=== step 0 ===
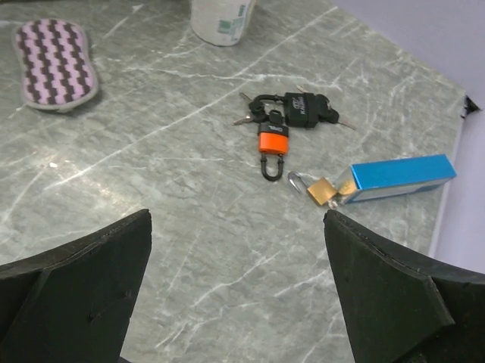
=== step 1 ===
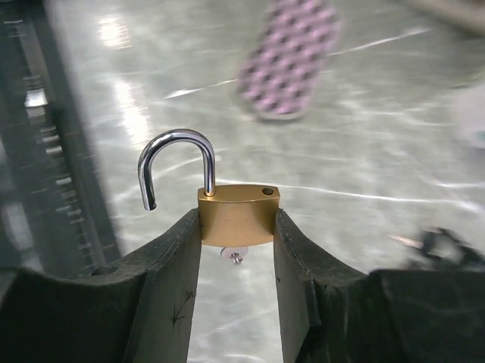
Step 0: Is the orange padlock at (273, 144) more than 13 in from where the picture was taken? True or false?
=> True.
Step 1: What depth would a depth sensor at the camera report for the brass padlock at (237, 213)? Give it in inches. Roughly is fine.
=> 5
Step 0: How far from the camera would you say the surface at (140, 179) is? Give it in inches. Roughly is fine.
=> 15
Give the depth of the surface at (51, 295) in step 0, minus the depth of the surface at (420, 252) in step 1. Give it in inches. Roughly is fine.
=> -12
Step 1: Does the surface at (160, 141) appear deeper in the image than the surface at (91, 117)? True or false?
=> False.
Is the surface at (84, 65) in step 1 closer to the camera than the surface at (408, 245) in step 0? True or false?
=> True.
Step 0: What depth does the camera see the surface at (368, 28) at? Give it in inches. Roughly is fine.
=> 24
